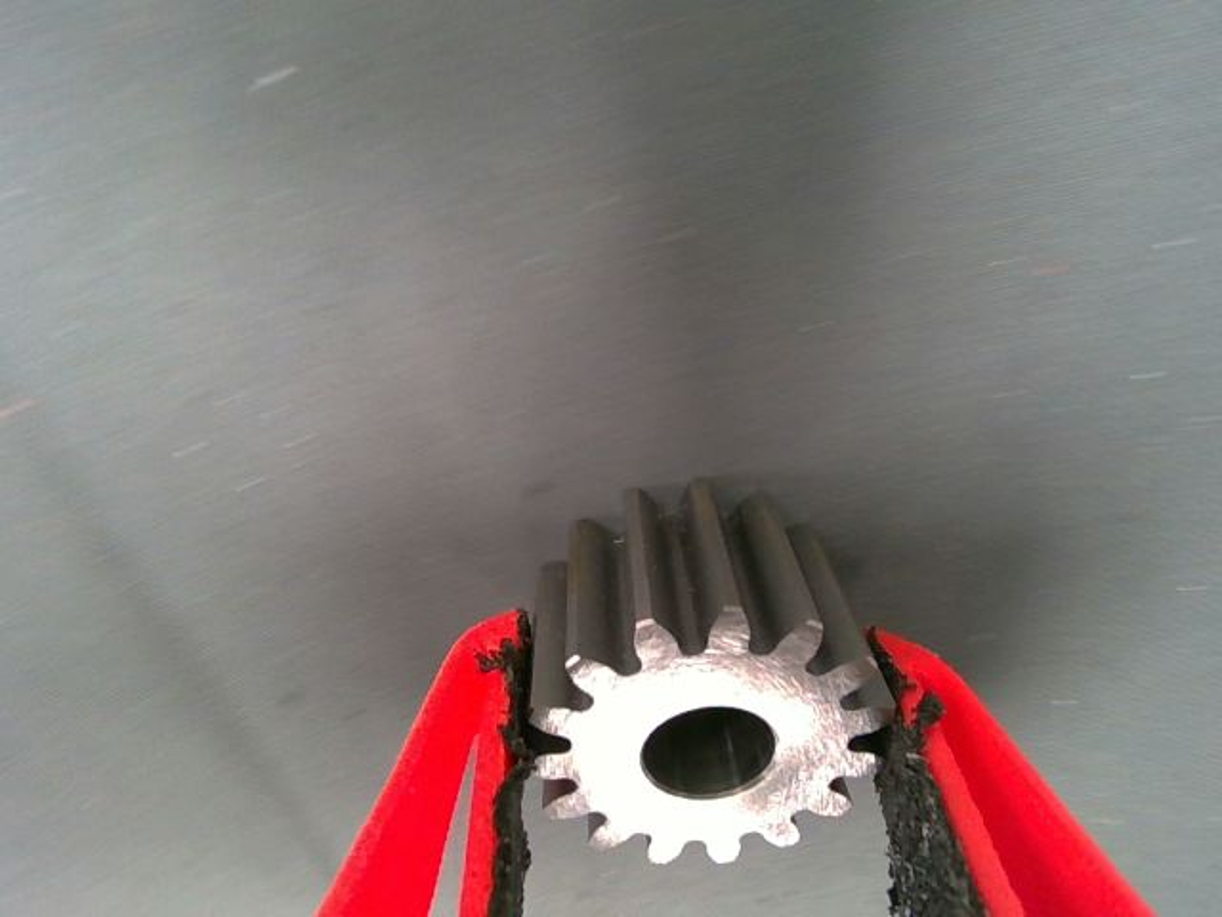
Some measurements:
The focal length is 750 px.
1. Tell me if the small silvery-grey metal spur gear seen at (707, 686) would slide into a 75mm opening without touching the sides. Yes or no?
Yes.
